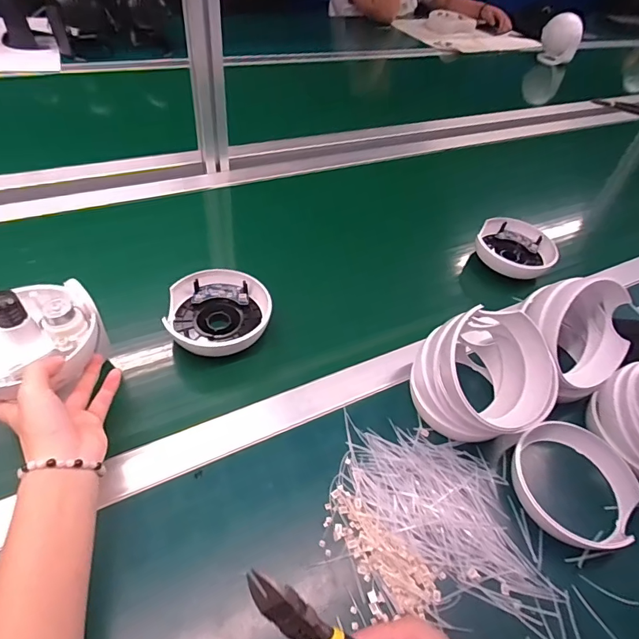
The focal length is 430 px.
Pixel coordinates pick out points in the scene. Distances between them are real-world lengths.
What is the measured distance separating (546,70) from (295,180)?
1.157 meters

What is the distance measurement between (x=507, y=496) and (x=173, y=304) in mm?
407

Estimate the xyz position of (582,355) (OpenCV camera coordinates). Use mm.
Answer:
(329, 45, 530)

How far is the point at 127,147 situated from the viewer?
1.263m

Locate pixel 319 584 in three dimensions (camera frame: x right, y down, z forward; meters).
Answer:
(0.000, 0.212, 0.345)

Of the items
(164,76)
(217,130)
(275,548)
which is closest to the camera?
(275,548)

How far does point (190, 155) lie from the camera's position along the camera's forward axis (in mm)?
759

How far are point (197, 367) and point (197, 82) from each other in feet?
1.403

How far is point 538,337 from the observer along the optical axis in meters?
0.420

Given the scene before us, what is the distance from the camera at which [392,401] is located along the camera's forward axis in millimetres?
473

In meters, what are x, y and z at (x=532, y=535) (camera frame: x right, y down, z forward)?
(0.194, 0.196, 0.389)

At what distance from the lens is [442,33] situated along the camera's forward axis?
1.503m

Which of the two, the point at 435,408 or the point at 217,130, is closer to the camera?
the point at 435,408

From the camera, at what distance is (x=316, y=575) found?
350 millimetres

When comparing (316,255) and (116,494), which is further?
(316,255)

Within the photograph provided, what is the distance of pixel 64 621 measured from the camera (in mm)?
276

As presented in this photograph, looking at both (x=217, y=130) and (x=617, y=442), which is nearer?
(x=617, y=442)

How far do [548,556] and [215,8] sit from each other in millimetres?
737

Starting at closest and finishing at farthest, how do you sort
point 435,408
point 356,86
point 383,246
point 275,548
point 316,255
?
point 275,548
point 435,408
point 383,246
point 316,255
point 356,86

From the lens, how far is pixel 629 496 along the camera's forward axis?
1.340 ft

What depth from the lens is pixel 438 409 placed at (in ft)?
1.371

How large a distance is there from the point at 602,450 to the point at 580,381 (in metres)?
0.126

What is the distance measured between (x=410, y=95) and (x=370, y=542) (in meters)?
1.571
